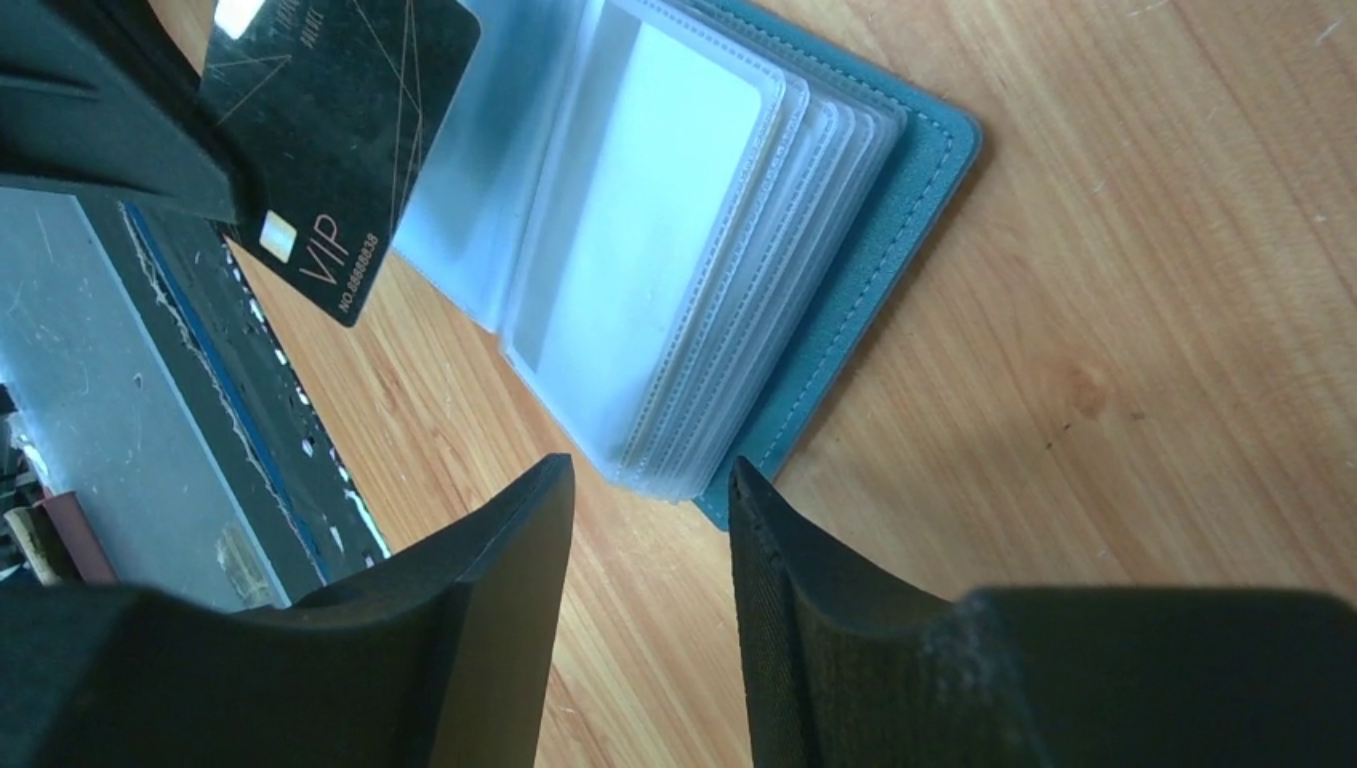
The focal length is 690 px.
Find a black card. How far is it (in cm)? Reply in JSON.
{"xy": [344, 143], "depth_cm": 15.1}
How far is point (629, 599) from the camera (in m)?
0.208
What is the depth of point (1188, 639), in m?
0.032
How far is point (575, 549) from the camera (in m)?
0.216
